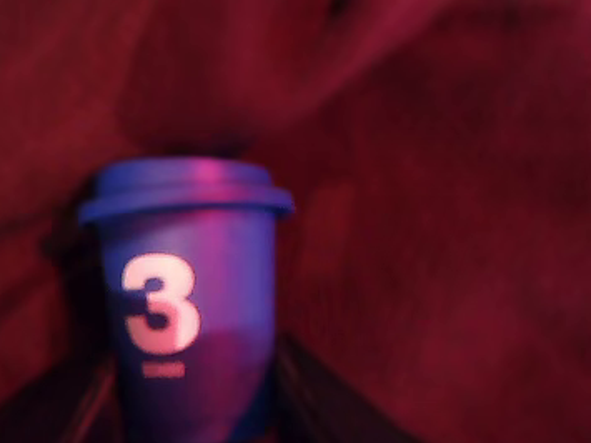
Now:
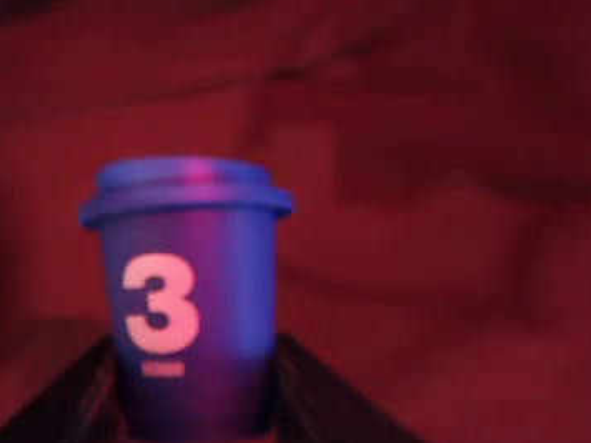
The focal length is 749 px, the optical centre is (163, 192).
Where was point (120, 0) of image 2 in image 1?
out of view
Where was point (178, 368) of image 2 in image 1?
moved
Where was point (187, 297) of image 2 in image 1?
moved
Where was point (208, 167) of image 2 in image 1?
moved
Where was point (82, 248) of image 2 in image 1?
out of view
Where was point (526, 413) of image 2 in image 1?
out of view
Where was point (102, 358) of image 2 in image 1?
on the gripper
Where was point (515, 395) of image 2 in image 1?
out of view
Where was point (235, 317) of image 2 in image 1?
moved
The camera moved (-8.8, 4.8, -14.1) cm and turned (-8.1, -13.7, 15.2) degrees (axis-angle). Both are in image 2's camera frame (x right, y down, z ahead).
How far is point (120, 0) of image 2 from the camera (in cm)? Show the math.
Match in image 1: out of view, so can't triangulate
Depth ≈ 27.8 cm
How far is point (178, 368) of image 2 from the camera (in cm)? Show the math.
Match in image 1: it moved, so can't triangulate
Depth ≈ 10.9 cm
